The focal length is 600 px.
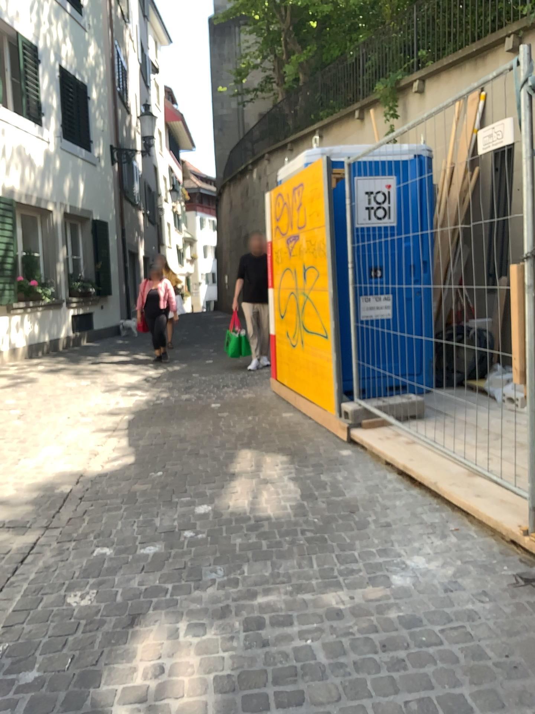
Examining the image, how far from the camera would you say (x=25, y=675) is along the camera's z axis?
6.76 feet

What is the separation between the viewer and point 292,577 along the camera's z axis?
102 inches

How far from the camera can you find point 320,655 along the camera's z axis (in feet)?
6.74

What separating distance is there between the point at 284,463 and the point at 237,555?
4.42ft

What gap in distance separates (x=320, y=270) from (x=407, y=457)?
5.89 feet

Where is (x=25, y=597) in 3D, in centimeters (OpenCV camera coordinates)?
(-104, 103, 256)

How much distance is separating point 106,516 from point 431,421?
235cm

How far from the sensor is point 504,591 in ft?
7.86

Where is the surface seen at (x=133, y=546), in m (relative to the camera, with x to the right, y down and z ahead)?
(-0.67, 0.95, 2.98)

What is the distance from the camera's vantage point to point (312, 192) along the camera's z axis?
187 inches

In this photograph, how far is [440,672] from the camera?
1.94m

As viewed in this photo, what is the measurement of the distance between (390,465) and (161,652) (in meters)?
2.16

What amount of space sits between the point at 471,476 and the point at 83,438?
316 centimetres

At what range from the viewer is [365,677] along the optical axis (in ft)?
6.34

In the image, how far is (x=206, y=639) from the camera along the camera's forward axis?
7.18 feet

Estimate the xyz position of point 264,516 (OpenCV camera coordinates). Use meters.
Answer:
(-0.02, 0.88, 3.27)

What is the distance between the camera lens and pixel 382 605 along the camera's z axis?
234 centimetres
